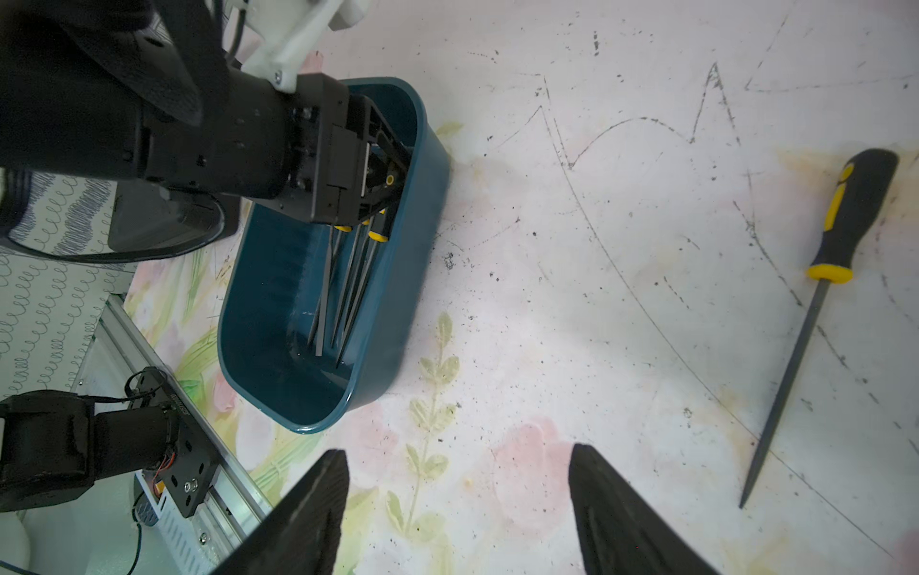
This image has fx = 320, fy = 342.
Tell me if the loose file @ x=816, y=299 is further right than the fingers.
yep
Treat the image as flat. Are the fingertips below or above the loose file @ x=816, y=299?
below
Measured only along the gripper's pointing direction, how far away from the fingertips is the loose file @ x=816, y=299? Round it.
3 in
